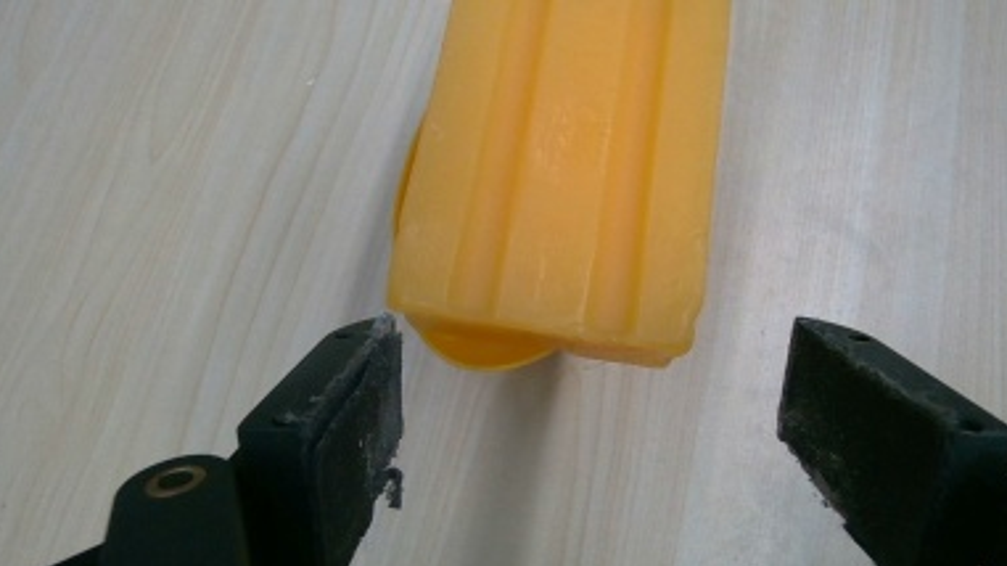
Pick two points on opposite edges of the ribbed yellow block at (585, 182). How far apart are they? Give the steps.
Actual size ≈ 6.8 cm
Opposite edges: (411, 165), (709, 194)
Size in the image = sqrt((709 - 411)^2 + (194 - 165)^2) = 299 px
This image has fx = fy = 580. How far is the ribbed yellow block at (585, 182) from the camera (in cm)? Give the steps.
Depth = focal length * actual size / size in the image = 580 * 6.8 / 299 = 13.2 cm
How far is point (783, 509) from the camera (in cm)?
19.7
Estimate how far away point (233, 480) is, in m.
0.065
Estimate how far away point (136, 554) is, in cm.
5.4
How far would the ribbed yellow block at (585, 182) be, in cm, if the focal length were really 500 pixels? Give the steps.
Depth = focal length * actual size / size in the image = 500 * 6.8 / 299 = 11.4 cm
